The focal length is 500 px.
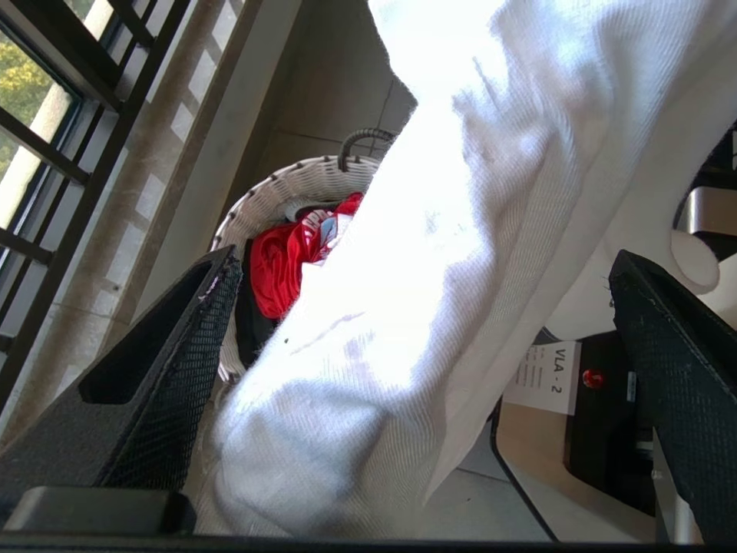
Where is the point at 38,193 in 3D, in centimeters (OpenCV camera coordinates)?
(-49.9, -12.5, 76.7)

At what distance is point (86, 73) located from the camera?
0.740 metres

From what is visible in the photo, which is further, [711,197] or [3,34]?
[3,34]

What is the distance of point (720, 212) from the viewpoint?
49.0 cm

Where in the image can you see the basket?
[289, 188]

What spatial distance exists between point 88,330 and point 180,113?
0.387m

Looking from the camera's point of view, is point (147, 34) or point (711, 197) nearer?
point (711, 197)

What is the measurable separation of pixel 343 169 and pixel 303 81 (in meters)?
0.552

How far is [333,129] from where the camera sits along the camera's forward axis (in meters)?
1.102

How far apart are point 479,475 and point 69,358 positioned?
670 millimetres

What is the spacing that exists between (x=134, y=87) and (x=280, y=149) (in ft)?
1.127

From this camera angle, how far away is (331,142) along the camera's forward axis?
109.3 cm

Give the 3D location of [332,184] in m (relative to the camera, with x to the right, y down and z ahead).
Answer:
(-0.053, -0.134, 0.737)

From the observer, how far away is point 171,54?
35.05 inches

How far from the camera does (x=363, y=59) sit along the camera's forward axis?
1.157 meters

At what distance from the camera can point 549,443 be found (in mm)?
628

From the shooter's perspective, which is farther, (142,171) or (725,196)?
(142,171)

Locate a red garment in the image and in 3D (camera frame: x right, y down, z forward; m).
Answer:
(285, 262), at (-0.114, -0.020, 0.701)

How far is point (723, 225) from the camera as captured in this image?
0.485 m
